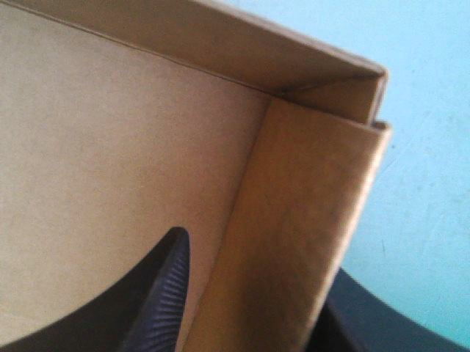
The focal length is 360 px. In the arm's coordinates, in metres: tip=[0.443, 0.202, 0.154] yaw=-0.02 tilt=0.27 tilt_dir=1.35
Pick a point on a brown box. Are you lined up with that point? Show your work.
Brown box: pixel (156, 115)
Where the gripper would land: (232, 223)
Gap right in the picture ≈ -0.037 m
Gap up in the picture ≈ 0.046 m
Picture right, in the arm's axes = (cos(yaw), sin(yaw)) = (cos(-0.02), sin(-0.02)) = (1.000, -0.020)
Picture up, in the arm's axes = (-sin(yaw), cos(yaw)) = (0.020, 1.000)
Move = gap right · picture right + gap up · picture up = -0.037 · (1.000, -0.020) + 0.046 · (0.020, 1.000) = (-0.036, 0.047) m
Target = tip + move = (0.443, 0.202) + (-0.036, 0.047) = (0.407, 0.249) m
Distance to move = √((-0.036)² + 0.047²) = 0.059 m
Lined up (within 0.02 m)? 0.059 ≥ 0.02, so no
